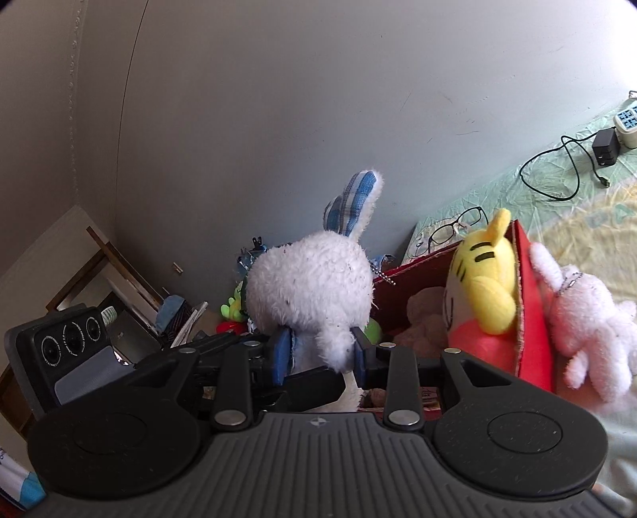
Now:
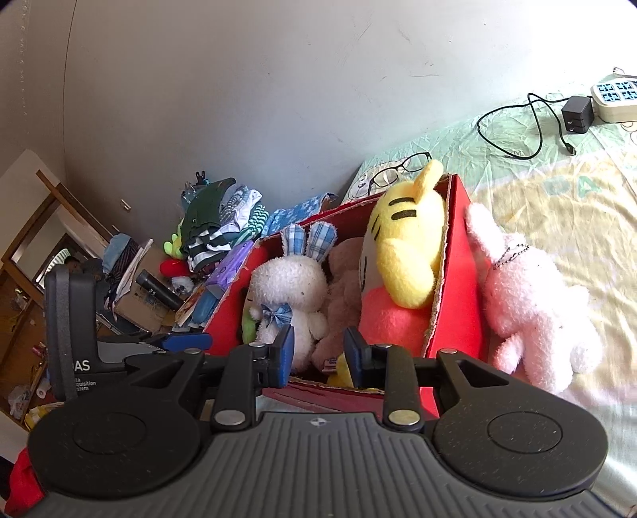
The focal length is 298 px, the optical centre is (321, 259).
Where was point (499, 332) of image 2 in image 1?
[566, 351]
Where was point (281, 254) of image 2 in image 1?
hidden
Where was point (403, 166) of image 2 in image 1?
[458, 222]
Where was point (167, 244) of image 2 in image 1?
[224, 307]
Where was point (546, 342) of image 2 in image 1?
[606, 351]
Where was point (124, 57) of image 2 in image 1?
[177, 122]
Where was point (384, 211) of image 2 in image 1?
[467, 256]
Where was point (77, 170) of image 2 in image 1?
[127, 231]
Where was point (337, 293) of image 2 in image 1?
[419, 335]
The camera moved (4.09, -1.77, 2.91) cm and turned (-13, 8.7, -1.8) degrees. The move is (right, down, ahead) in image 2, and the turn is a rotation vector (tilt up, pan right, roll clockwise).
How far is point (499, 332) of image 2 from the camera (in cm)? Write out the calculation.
In image 1: (566, 351)
Lens distortion: too large to triangulate
Estimated depth ≈ 20.3 cm
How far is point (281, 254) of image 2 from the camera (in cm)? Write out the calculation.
In image 1: hidden, so can't triangulate
Estimated depth ≈ 41.9 cm
